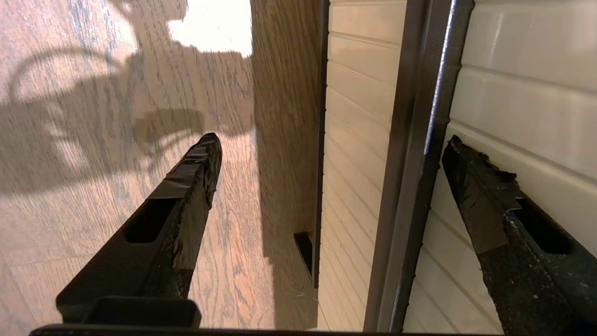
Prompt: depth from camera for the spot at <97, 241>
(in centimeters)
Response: 39.9 centimeters

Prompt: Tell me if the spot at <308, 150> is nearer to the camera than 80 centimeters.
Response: yes

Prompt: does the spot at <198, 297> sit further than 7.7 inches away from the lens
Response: yes

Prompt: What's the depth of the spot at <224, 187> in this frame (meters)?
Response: 0.403 meters

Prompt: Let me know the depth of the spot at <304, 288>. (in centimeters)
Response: 52.6 centimeters

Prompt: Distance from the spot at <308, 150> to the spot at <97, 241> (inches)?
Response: 11.2 inches

